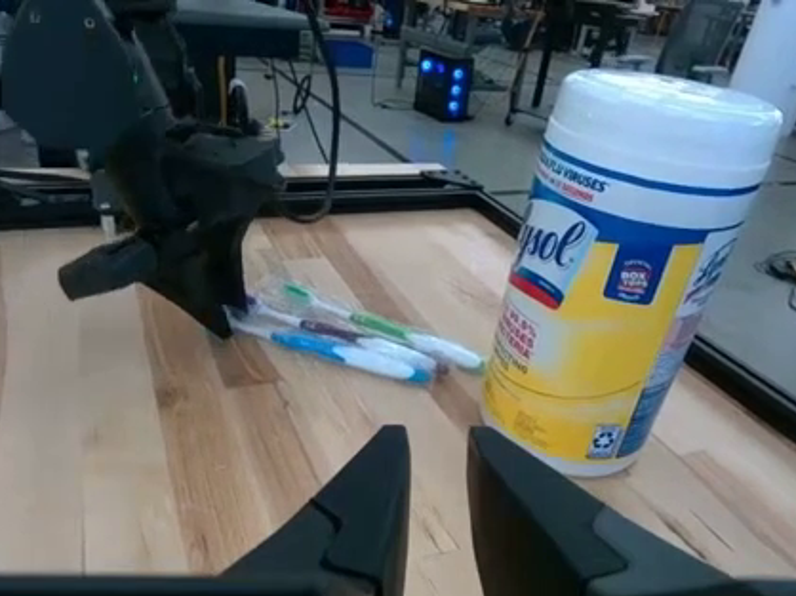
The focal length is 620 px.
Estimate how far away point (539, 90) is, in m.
5.33
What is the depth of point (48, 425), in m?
0.36
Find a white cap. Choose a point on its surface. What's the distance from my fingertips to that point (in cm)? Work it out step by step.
Where the fingertips would meet: pixel (438, 451), depth ≈ 10.9 cm
White cap: pixel (669, 124), depth ≈ 26.7 cm
Ahead = object depth − fingertip depth = 26.7 − 10.9 = 15.8 cm
Right of the fingertips ≈ 11.6 cm
Down from the fingertips ≈ -11.4 cm
Total distance = √(ahead² + right² + down²) = √(15.8² + 11.6² + (-11.4)²) = 22.7 cm
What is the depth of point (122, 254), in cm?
35.7
